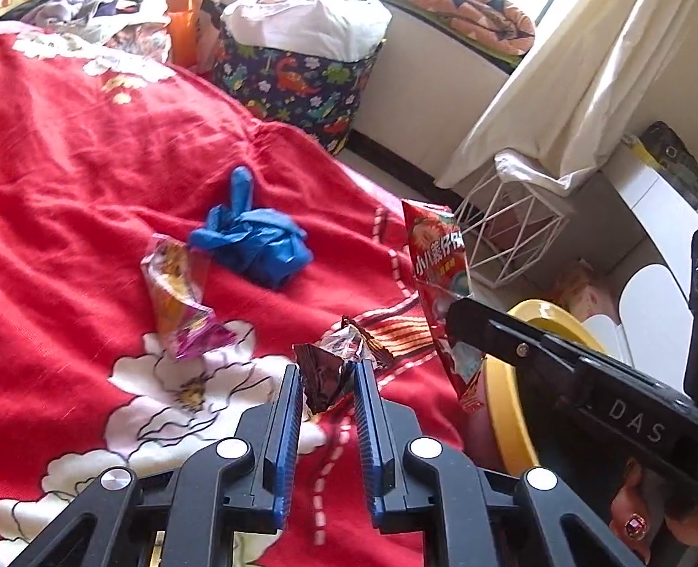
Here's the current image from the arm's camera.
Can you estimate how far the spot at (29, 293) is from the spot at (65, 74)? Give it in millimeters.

287

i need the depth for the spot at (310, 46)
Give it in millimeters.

894

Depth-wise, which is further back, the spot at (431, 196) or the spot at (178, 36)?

spot at (431, 196)

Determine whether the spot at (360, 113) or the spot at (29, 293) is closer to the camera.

spot at (29, 293)

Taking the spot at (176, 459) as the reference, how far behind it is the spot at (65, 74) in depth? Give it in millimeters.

138

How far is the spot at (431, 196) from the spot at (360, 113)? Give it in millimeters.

451

